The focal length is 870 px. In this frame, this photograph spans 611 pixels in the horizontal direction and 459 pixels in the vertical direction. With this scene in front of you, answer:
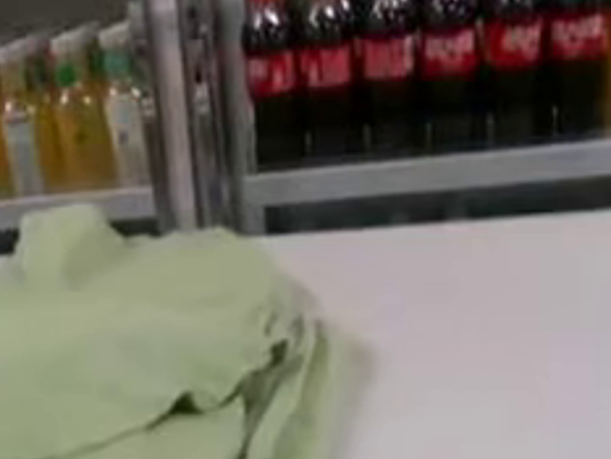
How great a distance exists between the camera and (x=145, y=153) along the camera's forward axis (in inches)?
44.04

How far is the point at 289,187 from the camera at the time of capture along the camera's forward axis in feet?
3.613

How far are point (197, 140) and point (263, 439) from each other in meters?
0.732

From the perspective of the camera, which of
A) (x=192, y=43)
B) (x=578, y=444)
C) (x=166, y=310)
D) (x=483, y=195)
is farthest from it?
(x=483, y=195)

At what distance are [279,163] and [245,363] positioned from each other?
2.480ft

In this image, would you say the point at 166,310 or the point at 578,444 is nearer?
the point at 578,444

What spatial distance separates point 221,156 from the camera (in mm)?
1072

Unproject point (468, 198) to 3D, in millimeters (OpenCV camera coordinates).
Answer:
(226, -41, 1295)

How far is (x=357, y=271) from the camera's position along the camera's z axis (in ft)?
1.656

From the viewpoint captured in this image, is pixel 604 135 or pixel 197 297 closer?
pixel 197 297

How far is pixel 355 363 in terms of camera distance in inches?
15.41

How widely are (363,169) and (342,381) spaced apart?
73.0cm

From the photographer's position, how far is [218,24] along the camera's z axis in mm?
1135

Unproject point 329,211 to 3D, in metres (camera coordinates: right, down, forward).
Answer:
(0.030, -0.025, 1.314)

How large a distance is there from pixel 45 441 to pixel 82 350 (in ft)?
0.258

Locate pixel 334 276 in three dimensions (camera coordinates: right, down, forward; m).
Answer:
(0.015, 0.027, 0.499)

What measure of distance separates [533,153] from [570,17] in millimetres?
154

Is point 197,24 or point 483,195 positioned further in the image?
point 483,195

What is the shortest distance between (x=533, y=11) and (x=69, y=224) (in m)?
0.687

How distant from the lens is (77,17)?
140.4 centimetres

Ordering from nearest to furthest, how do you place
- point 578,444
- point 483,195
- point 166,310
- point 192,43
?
point 578,444 → point 166,310 → point 192,43 → point 483,195

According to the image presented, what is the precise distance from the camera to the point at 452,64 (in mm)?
1077

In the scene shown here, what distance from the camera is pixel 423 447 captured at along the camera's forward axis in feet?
1.046
